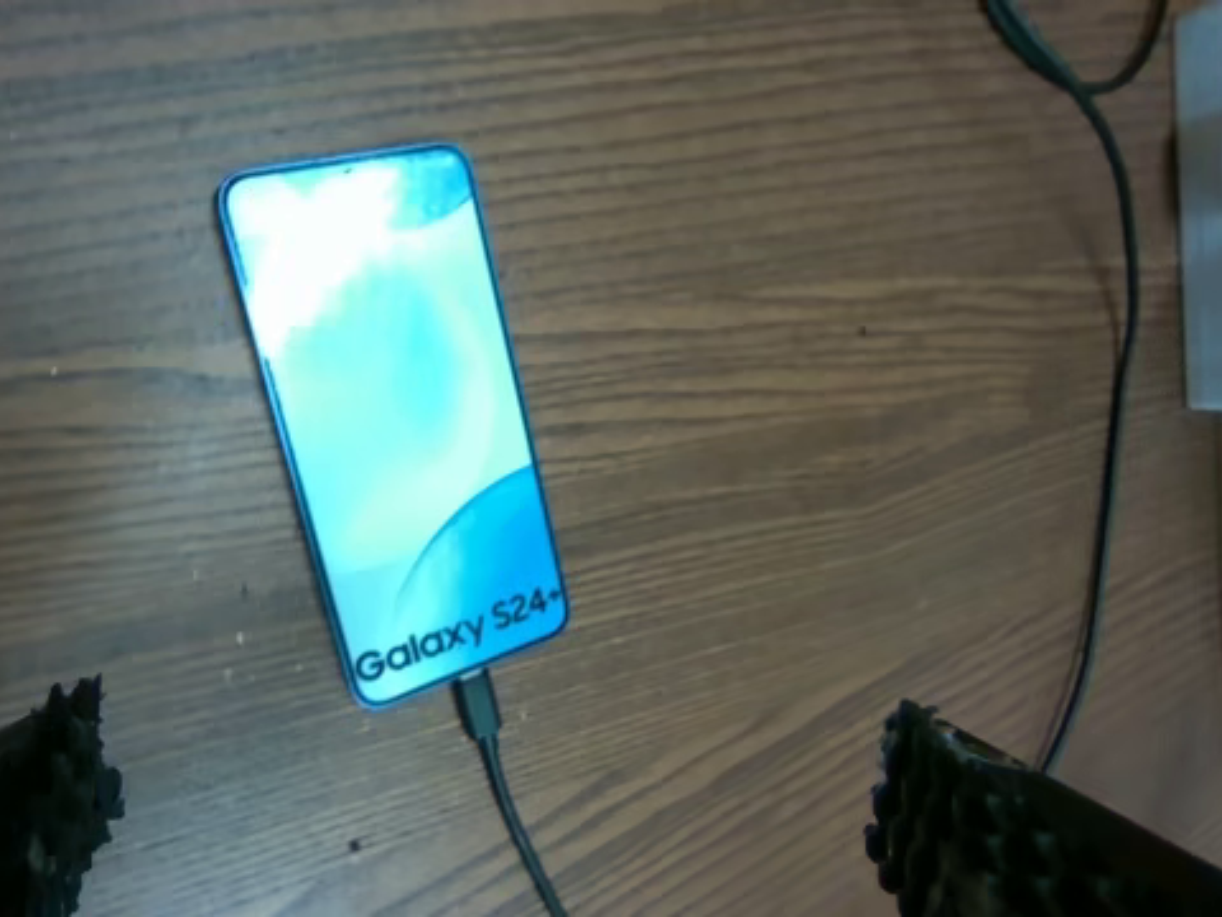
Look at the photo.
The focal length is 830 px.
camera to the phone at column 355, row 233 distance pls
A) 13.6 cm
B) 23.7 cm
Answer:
B)
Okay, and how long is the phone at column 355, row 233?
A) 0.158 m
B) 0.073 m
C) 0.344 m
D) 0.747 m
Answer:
A)
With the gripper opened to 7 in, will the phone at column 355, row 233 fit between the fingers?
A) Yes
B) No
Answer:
A)
